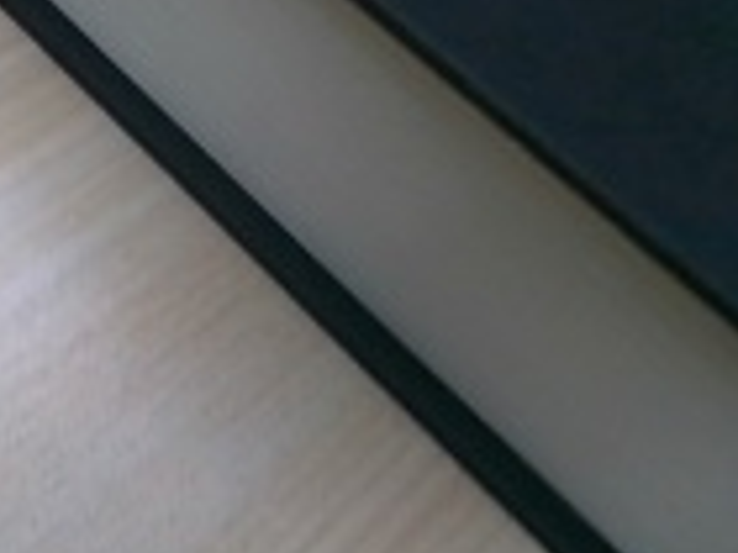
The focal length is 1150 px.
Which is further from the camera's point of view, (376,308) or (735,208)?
(376,308)

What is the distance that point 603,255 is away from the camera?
0.090 metres

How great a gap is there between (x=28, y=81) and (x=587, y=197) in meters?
0.077

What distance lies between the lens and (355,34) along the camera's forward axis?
96mm

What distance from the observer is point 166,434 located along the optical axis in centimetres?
11.3

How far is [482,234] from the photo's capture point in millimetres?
97

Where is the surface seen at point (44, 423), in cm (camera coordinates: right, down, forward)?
(-3.2, 1.5, 11.1)

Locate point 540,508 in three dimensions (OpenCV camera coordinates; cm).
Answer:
(1.8, 2.4, 11.8)

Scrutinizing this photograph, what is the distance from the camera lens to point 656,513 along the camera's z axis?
110mm

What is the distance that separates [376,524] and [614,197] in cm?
4.3

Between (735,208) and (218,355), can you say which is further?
(218,355)

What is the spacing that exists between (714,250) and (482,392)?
0.125ft

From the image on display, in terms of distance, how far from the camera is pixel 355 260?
0.124m

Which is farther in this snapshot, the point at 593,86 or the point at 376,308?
the point at 376,308

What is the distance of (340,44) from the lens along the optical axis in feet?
0.322

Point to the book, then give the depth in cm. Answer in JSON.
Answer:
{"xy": [724, 281], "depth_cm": 8.6}

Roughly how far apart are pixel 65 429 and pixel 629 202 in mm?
58

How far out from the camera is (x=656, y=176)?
0.089 meters
